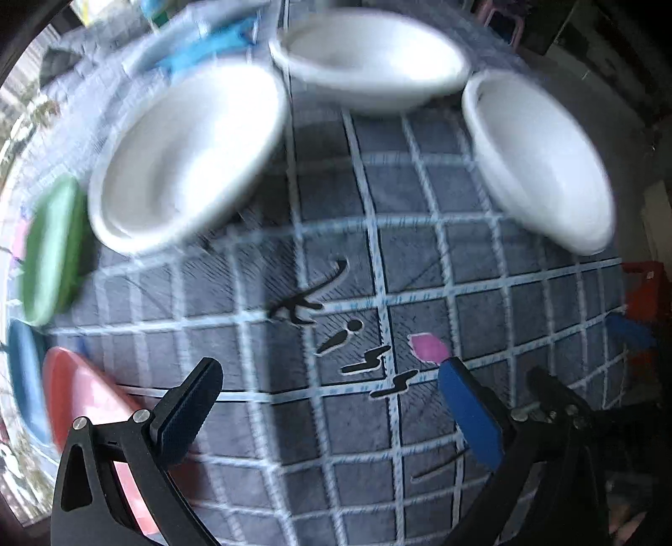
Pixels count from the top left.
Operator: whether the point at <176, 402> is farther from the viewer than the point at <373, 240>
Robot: no
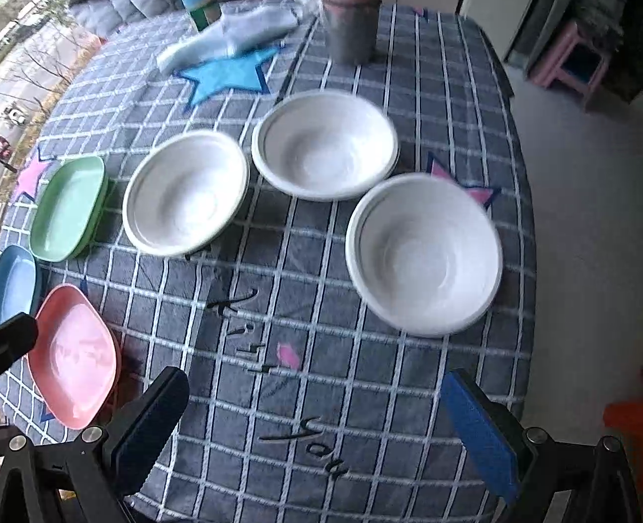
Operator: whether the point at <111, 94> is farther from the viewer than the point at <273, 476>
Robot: yes
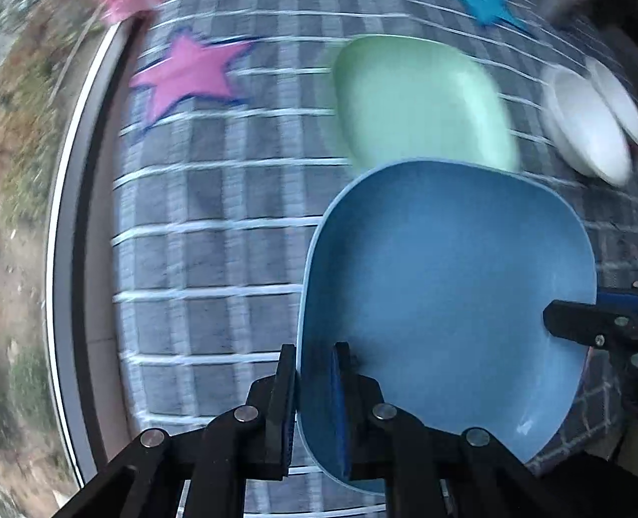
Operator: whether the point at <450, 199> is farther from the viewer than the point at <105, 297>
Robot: no
